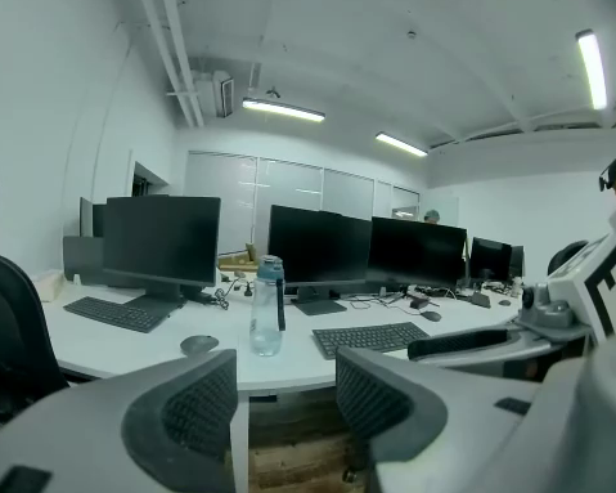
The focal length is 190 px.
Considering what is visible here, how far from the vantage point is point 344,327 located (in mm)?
685

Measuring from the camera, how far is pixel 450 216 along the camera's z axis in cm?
373.2

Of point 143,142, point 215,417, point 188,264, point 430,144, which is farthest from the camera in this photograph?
point 430,144

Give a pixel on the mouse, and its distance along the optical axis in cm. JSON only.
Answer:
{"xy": [199, 345], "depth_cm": 41.6}

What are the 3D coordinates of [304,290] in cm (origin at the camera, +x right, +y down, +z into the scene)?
(-1.6, 20.8, 90.7)

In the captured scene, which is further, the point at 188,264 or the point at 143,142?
the point at 143,142

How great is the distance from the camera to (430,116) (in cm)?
304.4

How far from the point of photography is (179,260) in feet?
2.00

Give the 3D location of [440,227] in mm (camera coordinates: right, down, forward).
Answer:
(757, -115, 1019)

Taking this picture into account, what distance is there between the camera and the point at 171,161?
2511 millimetres

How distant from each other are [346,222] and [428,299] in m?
0.75

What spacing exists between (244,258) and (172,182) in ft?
5.61

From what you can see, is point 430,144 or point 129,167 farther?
point 430,144

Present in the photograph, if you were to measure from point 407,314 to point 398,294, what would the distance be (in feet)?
1.12

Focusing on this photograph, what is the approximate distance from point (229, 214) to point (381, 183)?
300.6 cm

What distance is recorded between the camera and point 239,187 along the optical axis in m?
2.95

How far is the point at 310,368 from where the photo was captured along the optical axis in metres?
0.43

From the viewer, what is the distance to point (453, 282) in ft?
3.43
